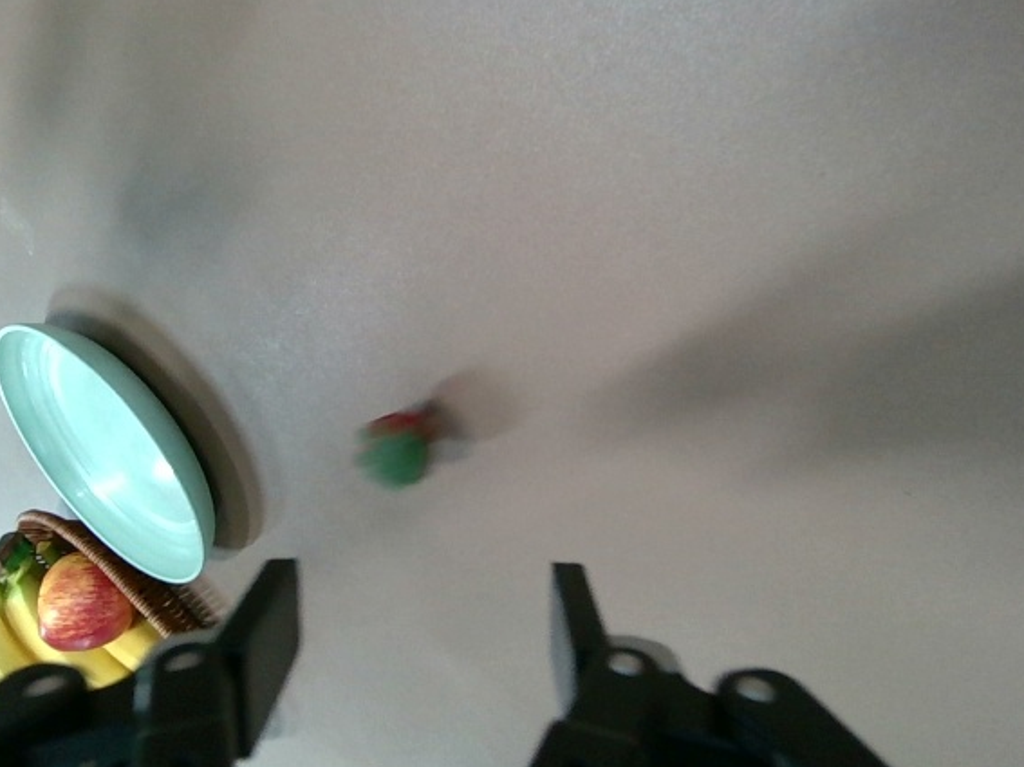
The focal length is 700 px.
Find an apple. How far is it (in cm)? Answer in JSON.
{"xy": [82, 609], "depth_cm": 51.7}
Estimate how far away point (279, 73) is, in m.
0.246
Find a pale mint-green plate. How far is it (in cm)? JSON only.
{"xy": [98, 430], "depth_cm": 46.4}
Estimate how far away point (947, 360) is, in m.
0.173
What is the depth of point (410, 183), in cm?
23.7
